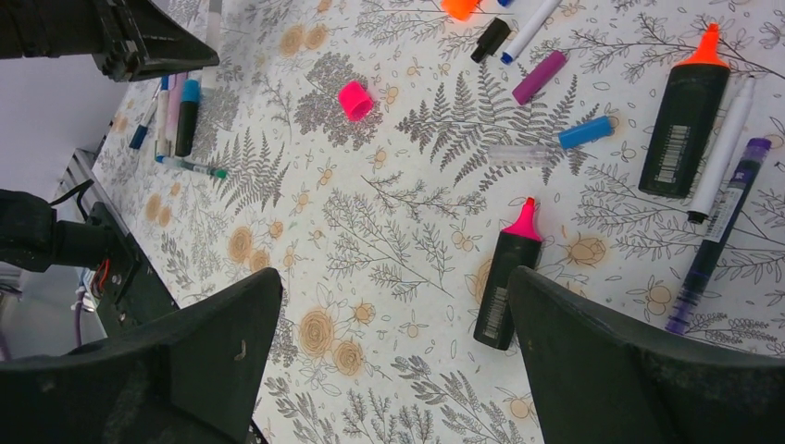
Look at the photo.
Is the loose pink cap at (x=354, y=100)'s width under 20 millimeters? Reply YES or NO.
Answer:
NO
please estimate depth for the orange highlighter at (x=684, y=119)
Answer:
About 219 millimeters
Please give distance of the loose pink cap at (x=354, y=100) from the orange highlighter at (x=684, y=119).
Answer:
About 250 millimeters
